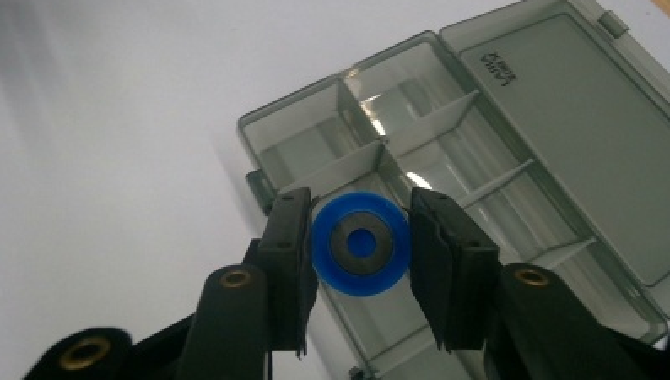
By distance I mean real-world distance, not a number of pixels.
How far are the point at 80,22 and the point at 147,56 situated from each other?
0.063 m

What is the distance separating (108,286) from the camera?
0.209 m

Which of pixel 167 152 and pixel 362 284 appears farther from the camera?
pixel 167 152

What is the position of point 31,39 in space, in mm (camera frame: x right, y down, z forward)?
(-223, -110, 264)

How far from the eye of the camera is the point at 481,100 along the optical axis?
21.5cm

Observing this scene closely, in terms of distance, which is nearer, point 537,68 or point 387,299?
point 387,299

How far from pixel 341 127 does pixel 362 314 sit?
119 millimetres

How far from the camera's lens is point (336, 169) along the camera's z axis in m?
0.200

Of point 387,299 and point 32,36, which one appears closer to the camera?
point 387,299

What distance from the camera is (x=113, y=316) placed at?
8.02 inches

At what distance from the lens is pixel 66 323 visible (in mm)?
202

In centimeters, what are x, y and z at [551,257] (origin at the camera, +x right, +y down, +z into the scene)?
(11.6, 3.6, 19.7)

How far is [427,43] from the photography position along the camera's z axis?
0.736 feet

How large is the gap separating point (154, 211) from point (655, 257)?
0.976ft

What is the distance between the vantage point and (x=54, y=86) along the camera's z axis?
251 millimetres

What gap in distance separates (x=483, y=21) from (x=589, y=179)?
0.124 meters

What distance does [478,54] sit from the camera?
0.244 metres

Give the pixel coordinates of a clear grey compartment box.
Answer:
[478, 135]
